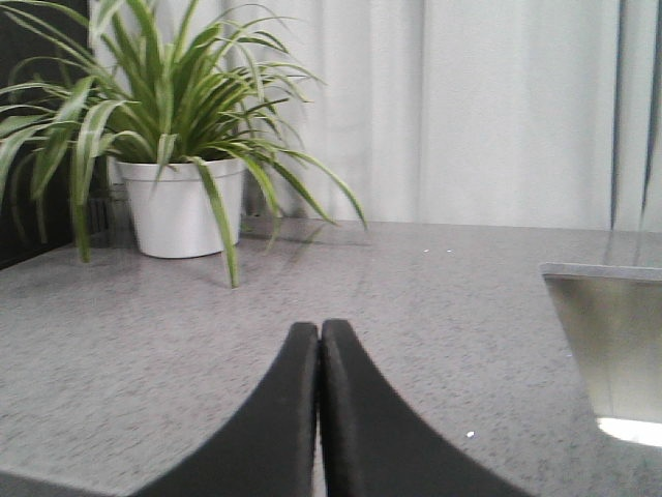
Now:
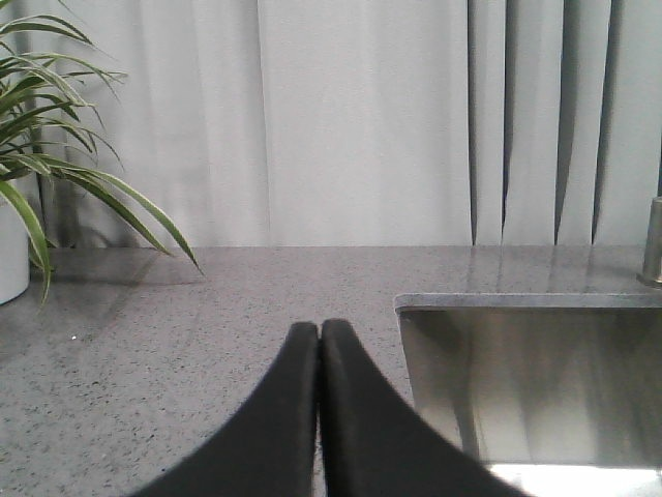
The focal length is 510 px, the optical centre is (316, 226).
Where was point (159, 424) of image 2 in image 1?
[371, 325]
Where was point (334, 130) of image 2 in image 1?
[483, 123]
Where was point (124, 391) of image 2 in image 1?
[338, 306]
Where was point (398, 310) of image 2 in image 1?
[542, 276]
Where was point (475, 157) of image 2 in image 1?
[617, 149]
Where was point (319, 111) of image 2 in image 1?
[471, 106]
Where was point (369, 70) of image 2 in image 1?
[520, 70]
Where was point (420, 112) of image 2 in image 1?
[566, 107]
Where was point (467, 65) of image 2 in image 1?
[614, 65]
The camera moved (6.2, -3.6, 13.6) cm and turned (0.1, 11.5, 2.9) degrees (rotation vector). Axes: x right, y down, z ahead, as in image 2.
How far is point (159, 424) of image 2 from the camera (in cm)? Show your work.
Match in image 1: (371, 325)
Lens distortion: small
With the camera's turn undone = (371, 325) rotated by (-0.1, -11.5, -2.9) degrees = (273, 325)
Parallax in x = 273 - 159 = 114 px
Pixels from centre = 273 - 316 = -43 px
Depth = (focal length · move right - pixels from centre · move ahead) / parallax = (510 · 6.2 - (-43) · 13.6) / 114 = (3162 - (-584.8)) / 114 = 3746.8 / 114 = 32.9 cm
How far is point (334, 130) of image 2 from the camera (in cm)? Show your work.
Match in image 1: (483, 123)
Lens distortion: small
With the camera's turn undone = (483, 123) rotated by (-0.1, -11.5, -2.9) degrees = (370, 123)
Parallax in x = 370 - 334 = 36 px
Pixels from centre = 370 - 316 = 54 px
Depth = (focal length · move right - pixels from centre · move ahead) / parallax = (510 · 6.2 - 54 · 13.6) / 36 = (3162 - 734.4) / 36 = 2427.6 / 36 = 67.4 cm
